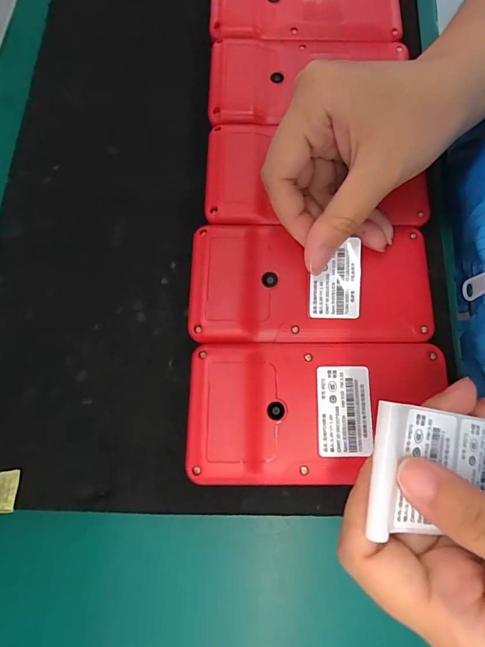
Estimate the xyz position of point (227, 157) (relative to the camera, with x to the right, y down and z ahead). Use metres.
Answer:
(-0.007, -0.093, 0.212)

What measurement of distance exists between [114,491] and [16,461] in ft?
0.163

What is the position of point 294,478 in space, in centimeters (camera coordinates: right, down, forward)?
(2.4, 6.7, 17.8)

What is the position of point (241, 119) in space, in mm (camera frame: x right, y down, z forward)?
(0, -119, 219)

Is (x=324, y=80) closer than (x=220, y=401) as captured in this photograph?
Yes

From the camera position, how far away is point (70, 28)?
0.257 m

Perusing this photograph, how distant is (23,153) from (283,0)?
0.190m

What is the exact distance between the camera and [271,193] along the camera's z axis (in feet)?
0.558

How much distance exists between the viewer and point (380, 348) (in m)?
0.187

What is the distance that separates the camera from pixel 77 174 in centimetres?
23.5

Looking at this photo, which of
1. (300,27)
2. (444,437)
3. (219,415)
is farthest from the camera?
(300,27)

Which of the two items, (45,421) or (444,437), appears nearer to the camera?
(444,437)

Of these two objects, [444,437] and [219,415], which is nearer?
[444,437]

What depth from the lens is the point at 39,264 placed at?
0.734 feet

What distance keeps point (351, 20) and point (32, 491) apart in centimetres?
31.9

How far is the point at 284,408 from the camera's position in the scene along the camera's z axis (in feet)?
0.603

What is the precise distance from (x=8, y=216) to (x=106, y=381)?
114mm

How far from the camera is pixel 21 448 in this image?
20.6 centimetres

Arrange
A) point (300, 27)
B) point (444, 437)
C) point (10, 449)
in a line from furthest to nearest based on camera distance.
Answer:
point (300, 27), point (10, 449), point (444, 437)

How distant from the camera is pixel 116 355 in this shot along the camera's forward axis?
0.211m

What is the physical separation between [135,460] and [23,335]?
0.087 metres

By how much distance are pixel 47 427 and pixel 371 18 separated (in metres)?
0.303

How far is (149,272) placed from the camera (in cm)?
22.1
